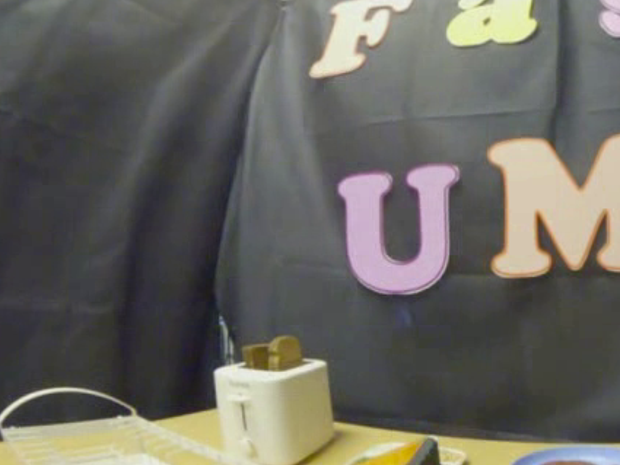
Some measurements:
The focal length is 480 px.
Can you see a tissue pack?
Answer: no
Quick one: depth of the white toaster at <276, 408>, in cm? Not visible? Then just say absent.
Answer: 67.0
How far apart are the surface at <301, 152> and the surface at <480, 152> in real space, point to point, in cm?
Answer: 50.6
